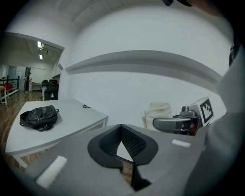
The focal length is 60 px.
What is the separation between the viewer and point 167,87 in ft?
1.523

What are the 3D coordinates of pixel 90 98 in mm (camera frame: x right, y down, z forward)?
(-503, 30, 887)

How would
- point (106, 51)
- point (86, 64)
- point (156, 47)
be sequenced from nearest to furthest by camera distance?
point (156, 47) → point (106, 51) → point (86, 64)

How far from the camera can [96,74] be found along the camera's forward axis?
81.2 cm

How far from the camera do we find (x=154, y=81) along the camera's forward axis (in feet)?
1.684

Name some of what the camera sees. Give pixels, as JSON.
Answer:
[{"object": "backpack", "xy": [39, 117]}]

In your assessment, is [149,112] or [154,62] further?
[154,62]

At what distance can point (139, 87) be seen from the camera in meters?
0.573

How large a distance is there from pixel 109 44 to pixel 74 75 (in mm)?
1177

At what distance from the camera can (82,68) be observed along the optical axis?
980mm

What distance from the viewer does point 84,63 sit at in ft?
2.728

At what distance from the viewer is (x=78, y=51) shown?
85.4cm

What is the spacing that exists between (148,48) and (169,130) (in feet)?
1.850

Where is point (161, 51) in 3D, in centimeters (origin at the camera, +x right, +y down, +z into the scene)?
(32.1, -35.9, 33.1)

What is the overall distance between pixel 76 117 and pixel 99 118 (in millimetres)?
260

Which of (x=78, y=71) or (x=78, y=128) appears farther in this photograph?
(x=78, y=71)

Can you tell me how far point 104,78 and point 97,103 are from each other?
384mm

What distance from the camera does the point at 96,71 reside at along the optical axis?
0.814 meters
